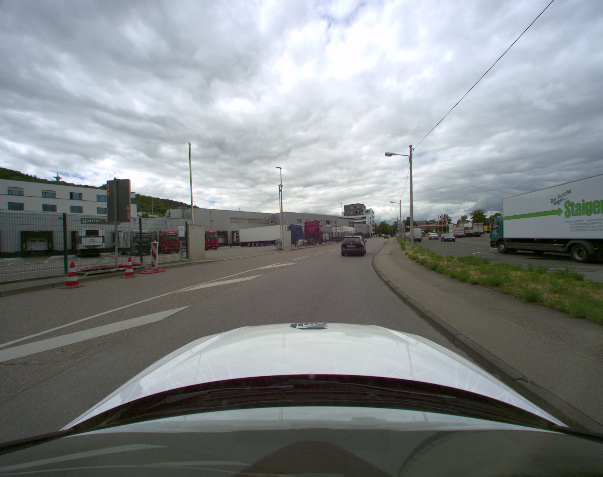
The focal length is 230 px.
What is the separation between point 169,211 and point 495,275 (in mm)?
63773

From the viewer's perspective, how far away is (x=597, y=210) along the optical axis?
30.5ft

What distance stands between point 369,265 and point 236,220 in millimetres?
58523

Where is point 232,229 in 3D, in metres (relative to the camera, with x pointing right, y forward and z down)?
(-20.66, 64.02, -2.23)

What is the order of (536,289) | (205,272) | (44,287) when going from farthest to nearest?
(205,272), (44,287), (536,289)

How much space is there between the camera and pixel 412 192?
18177 millimetres

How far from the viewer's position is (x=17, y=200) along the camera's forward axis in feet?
180

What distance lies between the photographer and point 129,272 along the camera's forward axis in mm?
8242

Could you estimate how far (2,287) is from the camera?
5845mm

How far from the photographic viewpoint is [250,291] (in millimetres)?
6276

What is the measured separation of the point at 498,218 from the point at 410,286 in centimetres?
1466

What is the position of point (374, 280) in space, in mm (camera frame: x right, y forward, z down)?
(2372, 7755, 1480)

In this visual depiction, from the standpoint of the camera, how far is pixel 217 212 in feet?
199

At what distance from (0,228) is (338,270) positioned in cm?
5489

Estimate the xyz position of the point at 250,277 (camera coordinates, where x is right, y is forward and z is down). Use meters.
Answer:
(-2.16, 8.79, 1.54)

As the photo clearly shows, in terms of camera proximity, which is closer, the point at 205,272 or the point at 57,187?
the point at 205,272

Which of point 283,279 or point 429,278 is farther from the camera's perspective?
point 283,279

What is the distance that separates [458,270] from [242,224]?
6375 centimetres

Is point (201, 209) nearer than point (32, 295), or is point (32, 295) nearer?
point (32, 295)

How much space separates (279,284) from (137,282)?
482cm

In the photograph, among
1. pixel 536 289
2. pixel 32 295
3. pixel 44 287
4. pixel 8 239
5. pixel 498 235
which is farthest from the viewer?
pixel 8 239

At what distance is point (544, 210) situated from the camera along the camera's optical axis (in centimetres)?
1182

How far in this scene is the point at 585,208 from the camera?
9748 mm
